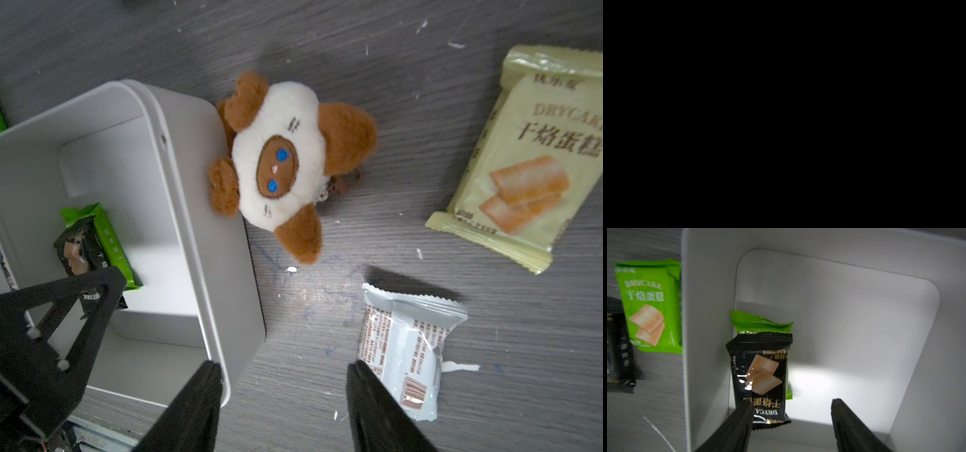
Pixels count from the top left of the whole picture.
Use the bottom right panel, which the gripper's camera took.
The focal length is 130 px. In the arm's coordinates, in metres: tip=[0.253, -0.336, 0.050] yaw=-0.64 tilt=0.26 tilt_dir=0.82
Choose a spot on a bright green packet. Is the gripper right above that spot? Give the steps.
Bright green packet: at (760, 323)
Where the gripper would land: (787, 405)
Offset right in the picture ≈ -0.022 m
Offset up in the picture ≈ 0.058 m
Picture right, in the arm's axes = (cos(yaw), sin(yaw)) = (cos(-0.64), sin(-0.64)) = (0.802, -0.597)
Picture up, in the arm's axes = (-sin(yaw), cos(yaw)) = (0.597, 0.802)
Move = offset right · picture right + offset up · picture up = -0.022 · (0.802, -0.597) + 0.058 · (0.597, 0.802) = (0.017, 0.060) m
New position = tip + move = (0.253, -0.336) + (0.017, 0.060) = (0.270, -0.276) m
Distance to move = √(0.017² + 0.060²) = 0.062 m
Lined up (within 0.02 m)? 0.062 ≥ 0.02, so no
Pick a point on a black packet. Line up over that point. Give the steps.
Black packet: at (762, 375)
Where the gripper would land: (787, 405)
Offset right in the picture ≈ -0.019 m
Offset up in the picture ≈ 0.025 m
Picture right, in the arm's axes = (cos(yaw), sin(yaw)) = (cos(-0.64), sin(-0.64)) = (0.802, -0.597)
Picture up, in the arm's axes = (-sin(yaw), cos(yaw)) = (0.597, 0.802)
Move = offset right · picture right + offset up · picture up = -0.019 · (0.802, -0.597) + 0.025 · (0.597, 0.802) = (0.000, 0.031) m
New position = tip + move = (0.253, -0.336) + (0.000, 0.031) = (0.253, -0.305) m
Distance to move = √(0.000² + 0.031²) = 0.031 m
Lined up already (within 0.02 m)? 0.031 ≥ 0.02, so no
